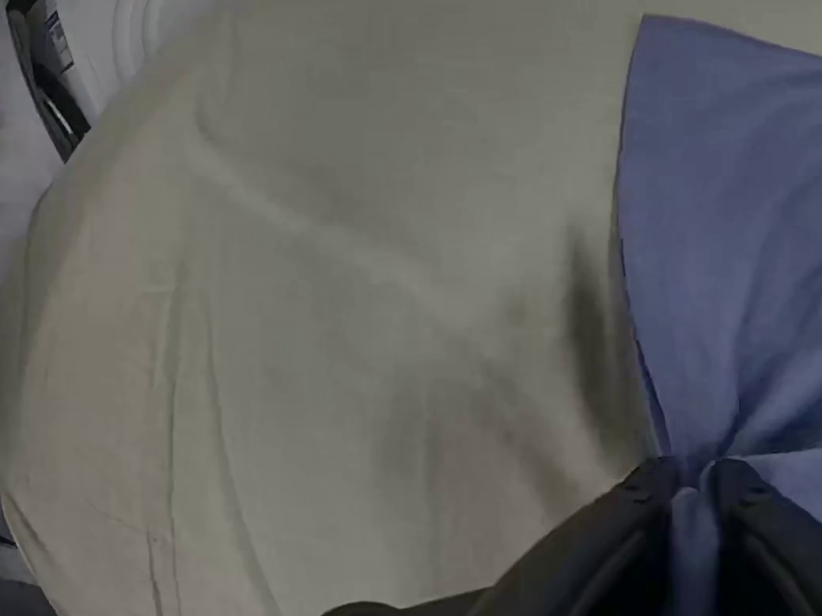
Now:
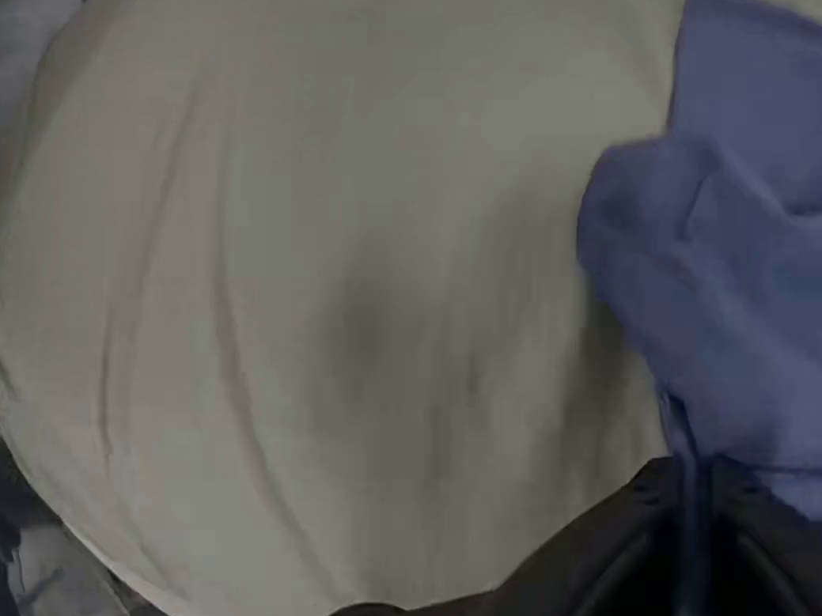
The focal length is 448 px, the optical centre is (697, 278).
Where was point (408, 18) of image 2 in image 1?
[351, 262]
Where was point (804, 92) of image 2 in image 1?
[737, 281]
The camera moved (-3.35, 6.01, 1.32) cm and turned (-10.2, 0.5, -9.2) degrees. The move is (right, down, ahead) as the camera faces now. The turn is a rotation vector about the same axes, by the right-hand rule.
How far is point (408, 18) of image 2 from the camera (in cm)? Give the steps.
Same point in image 1: (351, 262)
Lens distortion: too large to triangulate
Depth by eye: about 17.1 cm
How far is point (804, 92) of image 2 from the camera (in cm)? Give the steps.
Same point in image 1: (737, 281)
Lens distortion: too large to triangulate
Depth by eye: about 21.3 cm
